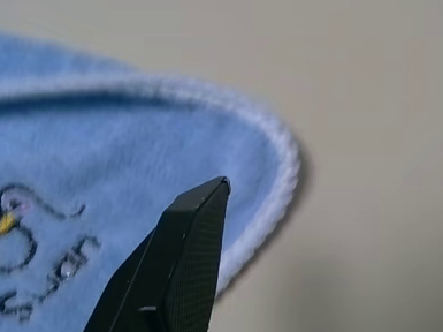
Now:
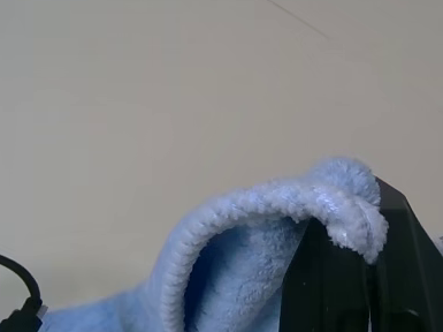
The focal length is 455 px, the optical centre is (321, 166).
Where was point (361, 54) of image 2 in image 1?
out of view
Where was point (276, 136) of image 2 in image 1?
out of view
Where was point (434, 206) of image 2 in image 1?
out of view
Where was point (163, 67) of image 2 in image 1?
out of view
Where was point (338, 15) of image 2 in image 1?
out of view
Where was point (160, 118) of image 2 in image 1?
out of view
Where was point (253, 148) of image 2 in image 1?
out of view
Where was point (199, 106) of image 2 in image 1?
out of view
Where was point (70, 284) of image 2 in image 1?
out of view
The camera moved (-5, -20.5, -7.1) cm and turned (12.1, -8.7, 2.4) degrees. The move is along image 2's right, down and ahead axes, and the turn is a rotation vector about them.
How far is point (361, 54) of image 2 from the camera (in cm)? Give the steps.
Match in image 1: out of view, so can't triangulate
Depth by eye ≈ 46.2 cm
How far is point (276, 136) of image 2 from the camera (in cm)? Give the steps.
Match in image 1: out of view, so can't triangulate
Depth by eye ≈ 40.1 cm
